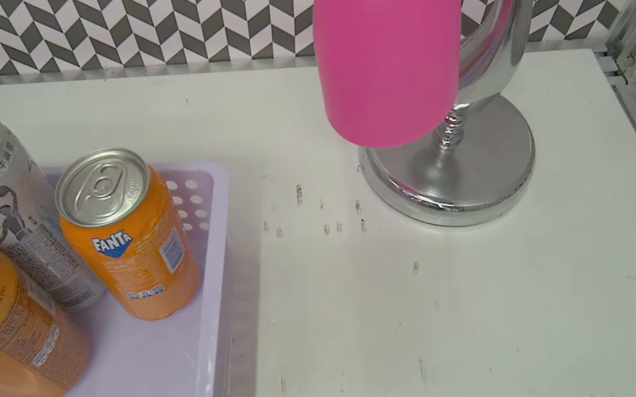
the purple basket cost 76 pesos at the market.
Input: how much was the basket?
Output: it was 76 pesos.
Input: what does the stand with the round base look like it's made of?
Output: shiny metal, probably chrome-plated
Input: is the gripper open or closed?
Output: can't tell, since there's no clear view of a pair of gripper fingers here.
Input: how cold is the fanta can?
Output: there's no way to tell its temperature from the photo.
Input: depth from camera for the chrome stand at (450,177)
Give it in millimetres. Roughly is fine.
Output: 382 millimetres
